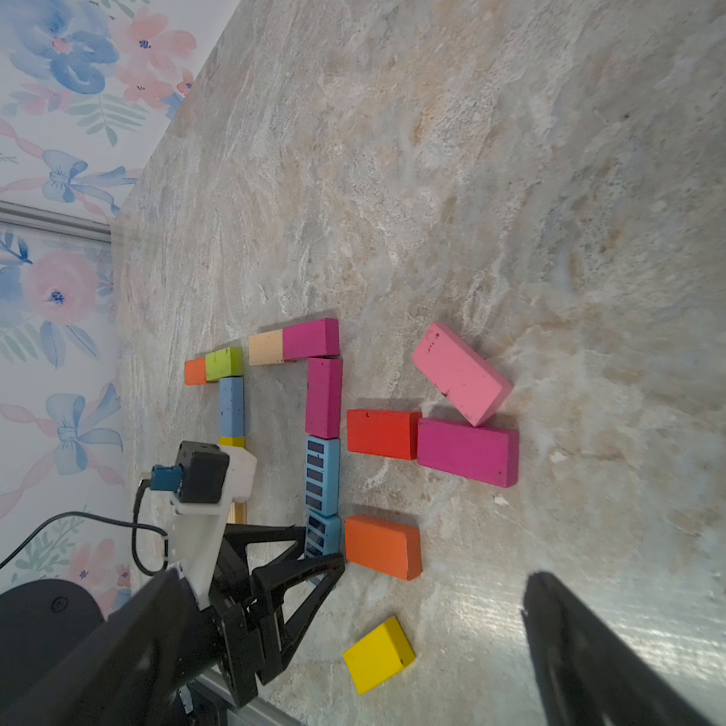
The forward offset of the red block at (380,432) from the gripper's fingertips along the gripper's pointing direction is 7 in.
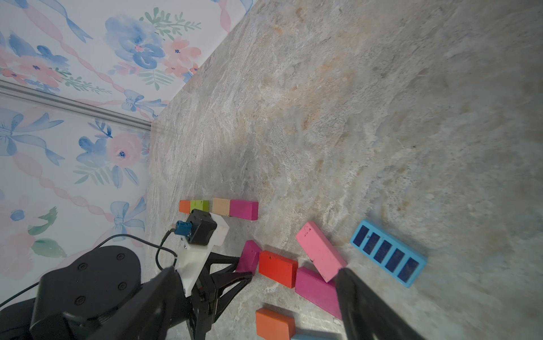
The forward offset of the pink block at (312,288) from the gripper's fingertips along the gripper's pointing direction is 3 in.
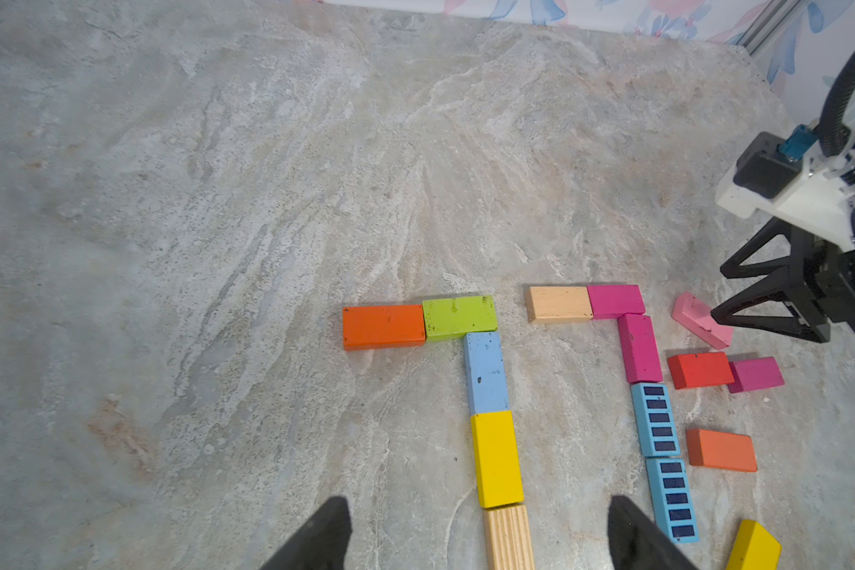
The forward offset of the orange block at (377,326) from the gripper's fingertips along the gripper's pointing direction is 7 in.
